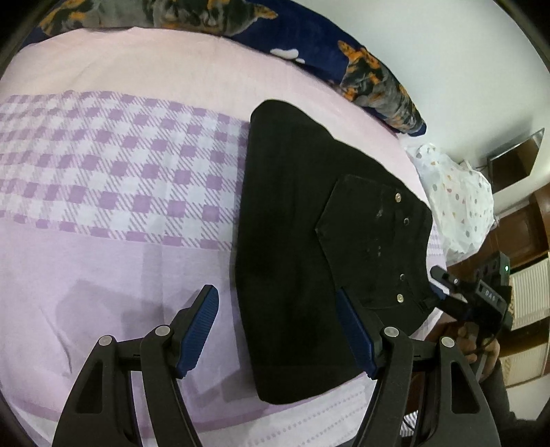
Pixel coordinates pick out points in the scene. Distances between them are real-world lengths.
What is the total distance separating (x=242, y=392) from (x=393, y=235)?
0.201 metres

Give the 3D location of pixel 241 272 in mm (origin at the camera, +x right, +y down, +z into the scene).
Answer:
(-22, 27, 136)

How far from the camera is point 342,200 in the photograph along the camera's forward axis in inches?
6.36

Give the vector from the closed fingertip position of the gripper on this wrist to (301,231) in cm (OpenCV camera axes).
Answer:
(1.8, -3.5, 1.4)

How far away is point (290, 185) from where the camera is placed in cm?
15.1

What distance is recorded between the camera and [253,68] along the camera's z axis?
249mm

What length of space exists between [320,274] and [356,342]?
65mm

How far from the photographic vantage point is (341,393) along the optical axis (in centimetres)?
15.0

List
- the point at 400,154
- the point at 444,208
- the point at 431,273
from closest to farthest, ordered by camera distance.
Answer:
the point at 431,273
the point at 400,154
the point at 444,208

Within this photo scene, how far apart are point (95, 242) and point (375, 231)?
0.732 feet

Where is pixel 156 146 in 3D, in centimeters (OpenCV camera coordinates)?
(-9.4, -6.7, 13.8)

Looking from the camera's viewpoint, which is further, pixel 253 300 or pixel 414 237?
pixel 414 237

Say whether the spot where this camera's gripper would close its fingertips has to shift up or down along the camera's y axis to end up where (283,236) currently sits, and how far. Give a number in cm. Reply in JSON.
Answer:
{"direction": "up", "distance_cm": 3.2}

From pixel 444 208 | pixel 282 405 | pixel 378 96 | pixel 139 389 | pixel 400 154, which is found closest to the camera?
pixel 139 389

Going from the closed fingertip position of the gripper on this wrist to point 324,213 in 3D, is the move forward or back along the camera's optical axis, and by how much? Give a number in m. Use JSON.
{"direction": "forward", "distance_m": 0.022}

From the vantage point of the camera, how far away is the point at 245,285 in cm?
13.2

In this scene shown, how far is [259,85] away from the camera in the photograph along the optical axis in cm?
23.9

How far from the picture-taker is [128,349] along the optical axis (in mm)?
60

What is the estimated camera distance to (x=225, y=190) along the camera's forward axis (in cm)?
16.3

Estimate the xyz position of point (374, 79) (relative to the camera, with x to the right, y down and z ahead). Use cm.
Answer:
(22.5, -34.5, 34.9)

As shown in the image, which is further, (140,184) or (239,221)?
(239,221)

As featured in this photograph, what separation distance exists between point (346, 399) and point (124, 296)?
0.210m

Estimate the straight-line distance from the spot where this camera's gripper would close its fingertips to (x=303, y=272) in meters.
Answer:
0.021

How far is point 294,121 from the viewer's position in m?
0.166

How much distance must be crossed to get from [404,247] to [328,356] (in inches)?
6.16

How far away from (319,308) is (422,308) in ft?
0.581
